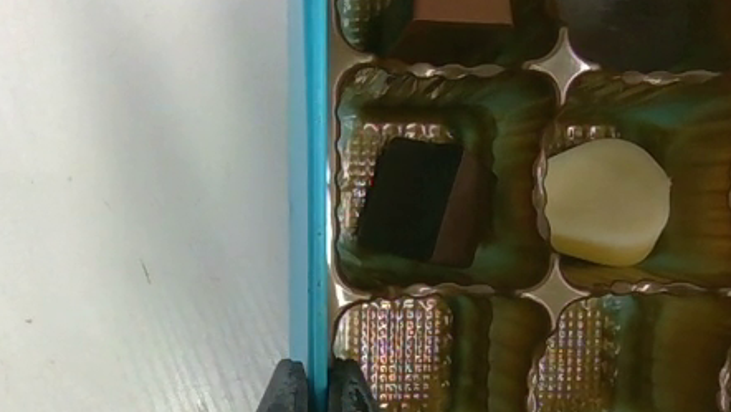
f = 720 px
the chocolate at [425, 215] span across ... 3.3 centimeters
